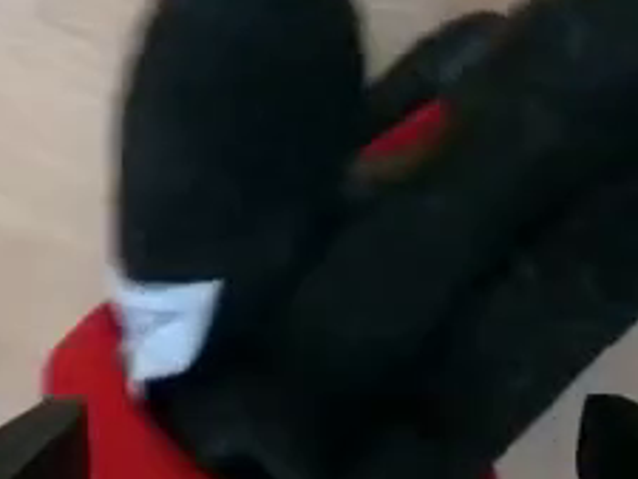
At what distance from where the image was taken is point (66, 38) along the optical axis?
0.170m

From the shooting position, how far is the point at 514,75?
104 mm

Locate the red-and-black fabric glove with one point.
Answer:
(378, 330)

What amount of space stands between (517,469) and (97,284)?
3.39 inches

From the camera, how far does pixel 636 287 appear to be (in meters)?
0.110

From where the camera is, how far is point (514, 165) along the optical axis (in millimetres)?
105

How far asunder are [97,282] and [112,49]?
0.045 metres

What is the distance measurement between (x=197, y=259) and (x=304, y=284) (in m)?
0.013

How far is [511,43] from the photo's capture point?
10.6 centimetres

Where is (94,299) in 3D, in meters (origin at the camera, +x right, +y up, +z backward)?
(-0.045, -0.012, -0.180)

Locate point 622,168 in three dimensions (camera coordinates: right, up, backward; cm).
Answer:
(3.4, 0.8, -10.8)

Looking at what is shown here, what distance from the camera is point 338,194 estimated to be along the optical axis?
4.31 inches

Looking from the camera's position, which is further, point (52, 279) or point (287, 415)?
point (52, 279)

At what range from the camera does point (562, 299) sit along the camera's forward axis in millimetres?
109

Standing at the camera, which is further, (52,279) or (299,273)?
(52,279)

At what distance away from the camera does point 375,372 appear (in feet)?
0.369

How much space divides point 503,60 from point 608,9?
0.012 m
